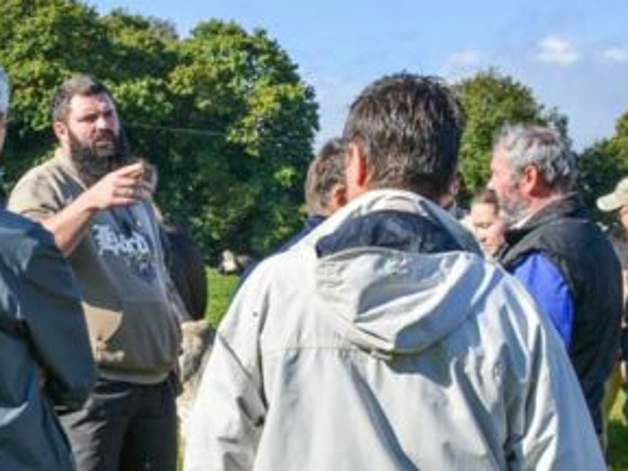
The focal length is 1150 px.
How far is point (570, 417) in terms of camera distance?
2.58m

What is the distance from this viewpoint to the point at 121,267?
4626 mm

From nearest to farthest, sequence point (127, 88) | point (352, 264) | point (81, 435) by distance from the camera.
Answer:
1. point (352, 264)
2. point (81, 435)
3. point (127, 88)

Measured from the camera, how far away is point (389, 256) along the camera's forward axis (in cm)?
244

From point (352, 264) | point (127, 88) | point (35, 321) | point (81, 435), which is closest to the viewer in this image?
point (352, 264)

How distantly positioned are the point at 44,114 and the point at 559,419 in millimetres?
39739

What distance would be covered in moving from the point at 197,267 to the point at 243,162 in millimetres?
38908

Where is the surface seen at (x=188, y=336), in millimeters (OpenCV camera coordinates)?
(-899, 728, 8205)

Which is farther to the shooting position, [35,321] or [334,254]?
[35,321]

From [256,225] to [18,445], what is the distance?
4159 centimetres

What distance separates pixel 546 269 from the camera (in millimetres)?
4307

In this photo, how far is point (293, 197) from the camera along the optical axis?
150ft

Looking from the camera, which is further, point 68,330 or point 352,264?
point 68,330

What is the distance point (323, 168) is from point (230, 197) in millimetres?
37722

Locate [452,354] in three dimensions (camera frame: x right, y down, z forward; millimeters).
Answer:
(291, 256, 2519)

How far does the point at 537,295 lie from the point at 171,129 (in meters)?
40.1

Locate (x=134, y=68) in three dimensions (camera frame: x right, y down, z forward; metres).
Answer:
(-7.14, -6.64, 45.51)

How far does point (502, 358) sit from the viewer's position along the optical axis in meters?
2.54

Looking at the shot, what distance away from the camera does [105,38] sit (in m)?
44.5

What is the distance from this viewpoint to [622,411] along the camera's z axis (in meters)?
12.5

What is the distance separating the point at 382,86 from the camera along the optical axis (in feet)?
9.27

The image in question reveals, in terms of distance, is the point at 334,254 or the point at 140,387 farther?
the point at 140,387

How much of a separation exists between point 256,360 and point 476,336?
487 mm
